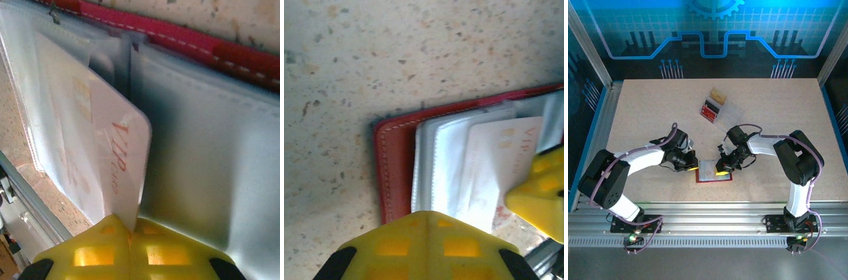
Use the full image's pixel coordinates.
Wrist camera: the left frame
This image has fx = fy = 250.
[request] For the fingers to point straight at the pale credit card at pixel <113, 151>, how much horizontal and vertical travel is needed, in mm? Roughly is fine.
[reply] left: 5, up: 38
